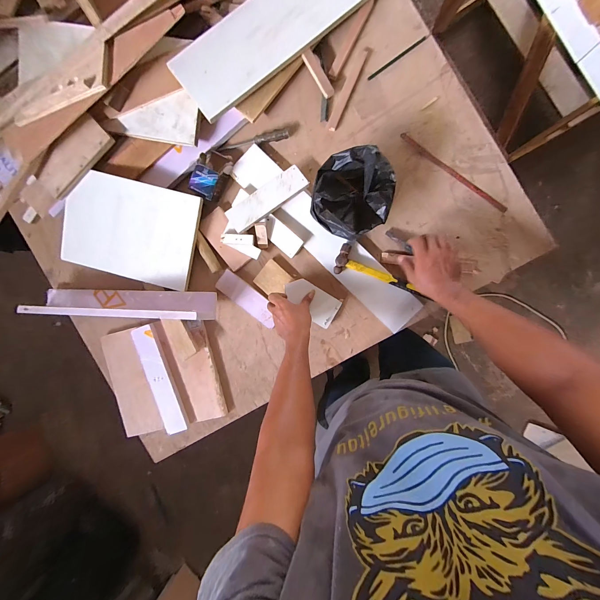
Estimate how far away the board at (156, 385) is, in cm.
74.4
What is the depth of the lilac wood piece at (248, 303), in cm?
73.2
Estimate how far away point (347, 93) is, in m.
0.668
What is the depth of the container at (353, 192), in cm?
61.6
